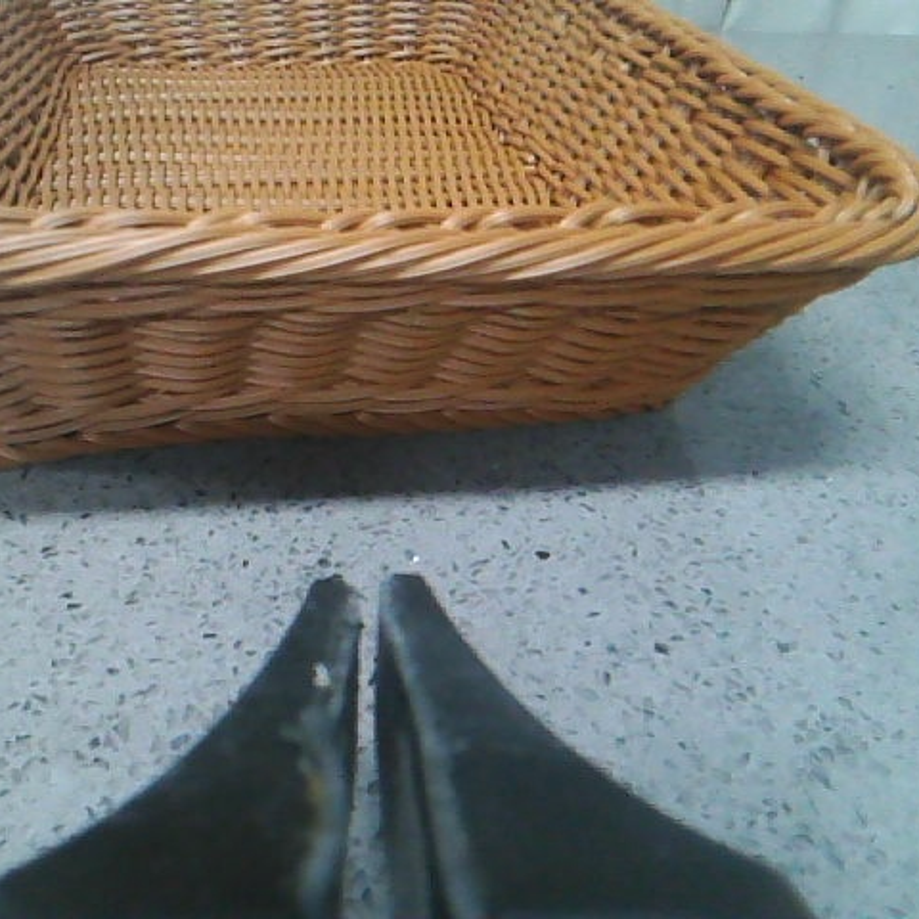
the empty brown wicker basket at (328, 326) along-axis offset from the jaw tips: 6.9 centimeters.
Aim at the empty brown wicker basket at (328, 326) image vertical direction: Up.
